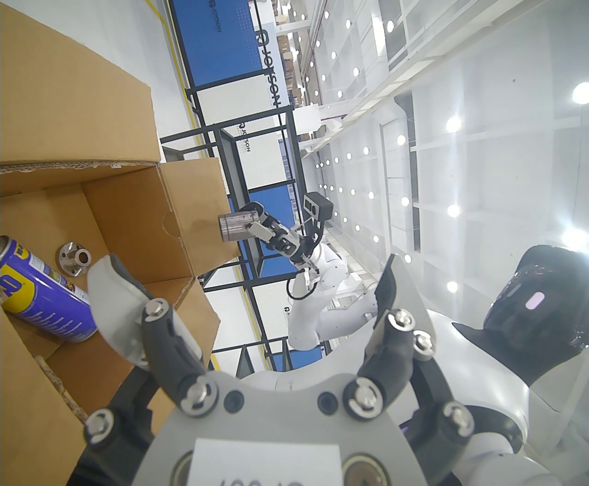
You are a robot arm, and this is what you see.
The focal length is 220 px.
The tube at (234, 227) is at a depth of 45.6 cm.
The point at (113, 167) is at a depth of 28.5 cm.
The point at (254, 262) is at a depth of 119.4 cm.
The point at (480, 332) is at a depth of 42.7 cm.
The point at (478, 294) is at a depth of 443.7 cm.
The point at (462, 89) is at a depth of 397.0 cm.
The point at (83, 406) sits 19.9 cm from the camera.
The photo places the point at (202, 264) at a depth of 46.4 cm.
